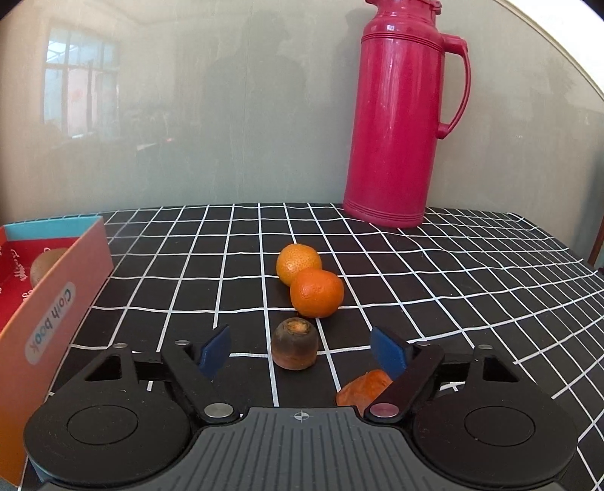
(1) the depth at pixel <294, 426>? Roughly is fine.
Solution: The camera is 2 in from pixel <294, 426>.
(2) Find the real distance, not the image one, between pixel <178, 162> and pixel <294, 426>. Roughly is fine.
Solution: Approximately 17 in.
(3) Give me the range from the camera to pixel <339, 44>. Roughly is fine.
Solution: Looks like 14 in.
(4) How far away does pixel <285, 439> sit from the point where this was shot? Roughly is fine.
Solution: I'd say 2 in.
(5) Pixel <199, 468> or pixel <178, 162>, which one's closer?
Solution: Pixel <199, 468> is closest.
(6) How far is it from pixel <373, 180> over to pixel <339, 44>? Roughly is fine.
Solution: I get 9 in.
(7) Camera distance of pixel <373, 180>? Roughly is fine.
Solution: About 15 in.
